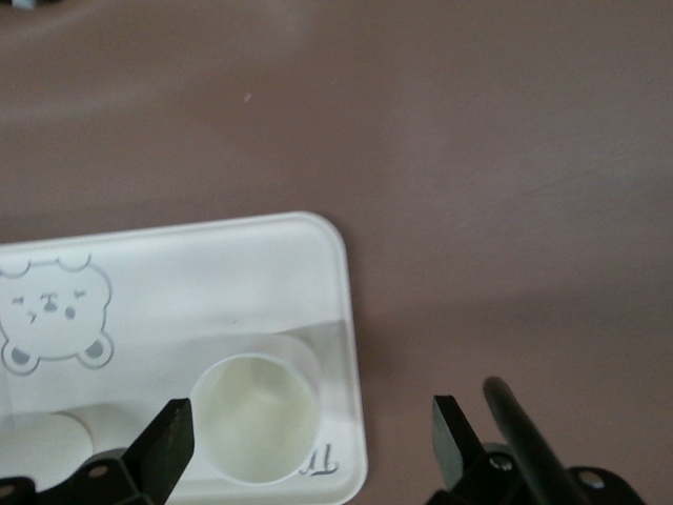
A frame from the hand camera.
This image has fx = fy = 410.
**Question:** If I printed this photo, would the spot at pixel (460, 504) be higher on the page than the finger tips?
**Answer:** nope

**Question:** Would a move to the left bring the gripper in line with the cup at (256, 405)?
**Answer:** yep

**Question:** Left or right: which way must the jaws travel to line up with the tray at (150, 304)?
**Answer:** left

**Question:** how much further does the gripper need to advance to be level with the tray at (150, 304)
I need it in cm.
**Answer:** 14.8

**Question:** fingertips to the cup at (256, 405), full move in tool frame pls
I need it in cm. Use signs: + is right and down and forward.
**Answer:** (-5.0, 7.0, 13.5)

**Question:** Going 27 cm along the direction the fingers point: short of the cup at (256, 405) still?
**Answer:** nope

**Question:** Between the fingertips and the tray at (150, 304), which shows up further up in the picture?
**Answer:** the tray at (150, 304)

